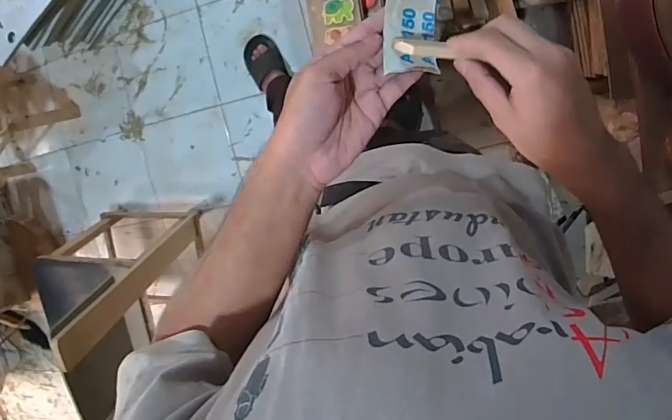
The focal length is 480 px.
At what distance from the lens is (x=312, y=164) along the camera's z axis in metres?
0.348

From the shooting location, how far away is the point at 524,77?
0.267 m

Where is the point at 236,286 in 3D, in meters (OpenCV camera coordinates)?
(-0.076, 0.061, 0.364)

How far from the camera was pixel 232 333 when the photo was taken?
0.365 metres

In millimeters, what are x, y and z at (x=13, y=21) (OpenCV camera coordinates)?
(-826, -442, 939)

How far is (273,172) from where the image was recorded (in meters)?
0.343

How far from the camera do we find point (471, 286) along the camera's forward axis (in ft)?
0.995

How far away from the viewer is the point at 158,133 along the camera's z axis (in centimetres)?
134.7

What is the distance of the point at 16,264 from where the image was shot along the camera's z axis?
1.460 metres

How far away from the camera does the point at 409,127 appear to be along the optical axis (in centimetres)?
122.2

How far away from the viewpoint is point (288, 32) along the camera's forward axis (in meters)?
1.239

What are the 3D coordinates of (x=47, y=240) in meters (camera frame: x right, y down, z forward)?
(-1.022, 0.149, 1.486)
